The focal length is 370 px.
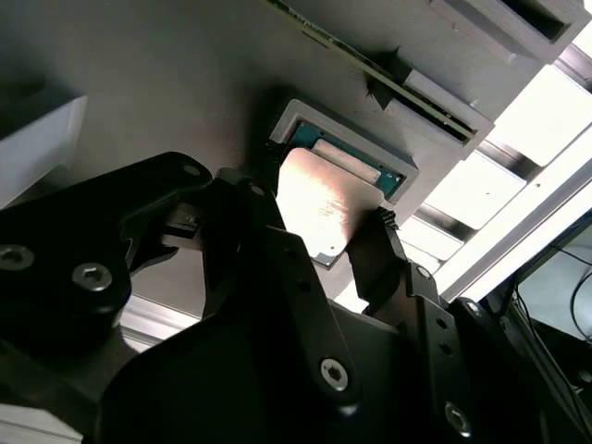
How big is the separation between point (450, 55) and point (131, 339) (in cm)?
23.2

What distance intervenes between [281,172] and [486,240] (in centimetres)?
11.6

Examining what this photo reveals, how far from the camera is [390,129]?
14.3 centimetres

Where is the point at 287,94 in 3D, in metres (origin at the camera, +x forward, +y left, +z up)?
(0.137, 0.003, 0.047)

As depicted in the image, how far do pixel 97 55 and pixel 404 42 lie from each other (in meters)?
0.109

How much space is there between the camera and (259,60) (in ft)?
0.428

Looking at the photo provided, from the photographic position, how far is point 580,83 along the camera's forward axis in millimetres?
142

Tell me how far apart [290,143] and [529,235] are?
13.2cm

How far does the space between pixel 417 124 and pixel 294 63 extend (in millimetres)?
49

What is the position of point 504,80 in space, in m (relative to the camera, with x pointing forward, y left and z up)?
(0.133, -0.077, 0.051)

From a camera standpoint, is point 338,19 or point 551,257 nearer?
point 338,19

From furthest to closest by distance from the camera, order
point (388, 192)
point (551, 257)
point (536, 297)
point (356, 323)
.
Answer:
point (536, 297) > point (551, 257) > point (388, 192) > point (356, 323)

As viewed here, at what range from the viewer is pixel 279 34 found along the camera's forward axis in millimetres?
126

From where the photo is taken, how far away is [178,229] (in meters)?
0.104

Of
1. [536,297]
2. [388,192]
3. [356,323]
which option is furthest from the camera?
[536,297]

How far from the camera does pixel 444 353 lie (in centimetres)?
8.2

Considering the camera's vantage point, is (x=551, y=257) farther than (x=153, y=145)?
Yes

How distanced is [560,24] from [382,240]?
0.083 metres

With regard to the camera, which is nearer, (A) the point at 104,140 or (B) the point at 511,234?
(A) the point at 104,140

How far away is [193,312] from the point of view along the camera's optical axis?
0.682 feet

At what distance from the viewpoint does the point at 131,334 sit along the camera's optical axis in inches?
9.03

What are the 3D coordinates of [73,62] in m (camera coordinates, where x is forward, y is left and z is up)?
(0.132, 0.080, 0.057)

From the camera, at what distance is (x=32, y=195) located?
6.40 inches
